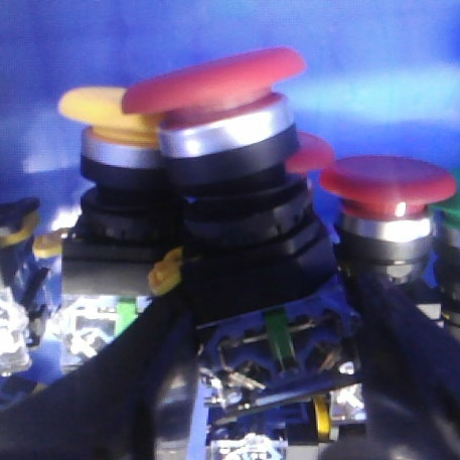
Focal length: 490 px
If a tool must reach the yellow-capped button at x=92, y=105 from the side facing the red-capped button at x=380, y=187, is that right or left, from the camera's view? right
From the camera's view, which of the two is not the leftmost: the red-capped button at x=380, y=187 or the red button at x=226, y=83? the red-capped button
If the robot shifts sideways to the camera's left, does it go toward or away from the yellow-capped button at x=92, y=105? toward
